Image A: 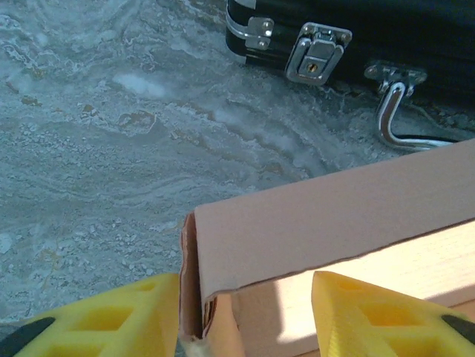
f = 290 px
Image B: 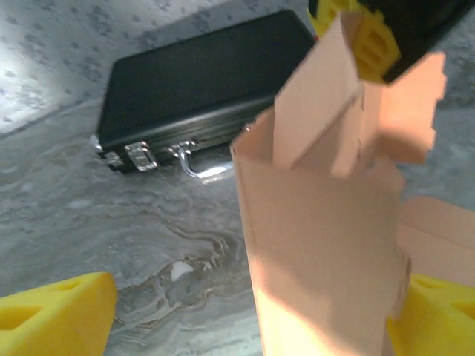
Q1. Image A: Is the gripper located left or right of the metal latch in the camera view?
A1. left

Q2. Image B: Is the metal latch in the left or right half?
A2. left

